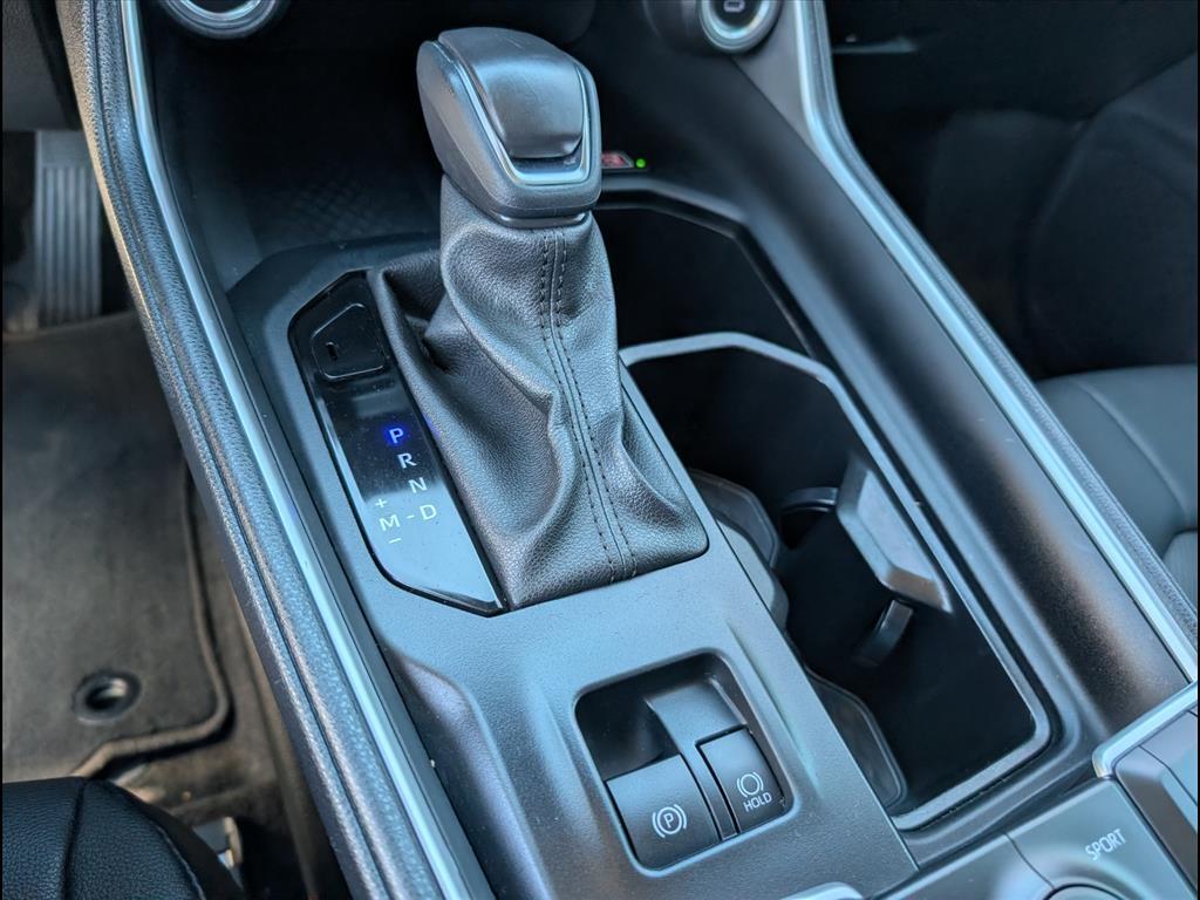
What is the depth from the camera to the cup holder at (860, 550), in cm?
36.8
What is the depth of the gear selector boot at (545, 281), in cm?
28.3
